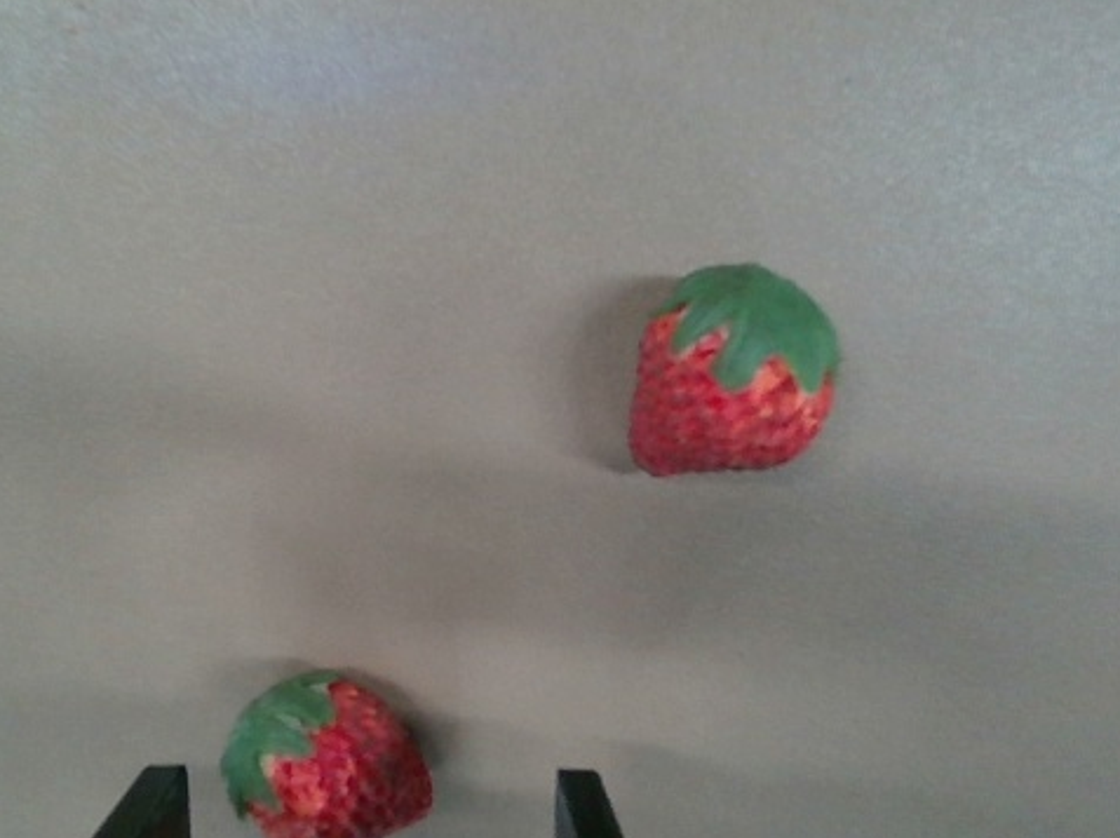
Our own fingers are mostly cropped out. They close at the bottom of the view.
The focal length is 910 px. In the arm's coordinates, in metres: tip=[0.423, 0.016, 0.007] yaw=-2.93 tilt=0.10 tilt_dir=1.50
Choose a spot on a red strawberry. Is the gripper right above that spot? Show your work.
Red strawberry: at (325, 768)
Going straight down, the gripper lands at: (378, 810)
Offset right in the image: about -0.008 m
Offset up in the image: about 0.011 m
Image right, in the arm's axes = (cos(yaw), sin(yaw)) = (cos(-2.93), sin(-2.93)) = (-0.978, -0.210)
Image up, in the arm's axes = (-sin(yaw), cos(yaw)) = (0.210, -0.978)
Move = offset right * image right + offset up * image up = -0.008 * (-0.978, -0.210) + 0.011 * (0.210, -0.978) = (0.010, -0.009) m
Goal = tip + move = (0.423, 0.016) + (0.010, -0.009) = (0.433, 0.007) m
Length of the move = sqrt(0.010^2 + (-0.009)^2) = 0.013 m
Lined up (within 0.02 m)? 0.013 < 0.02, so yes
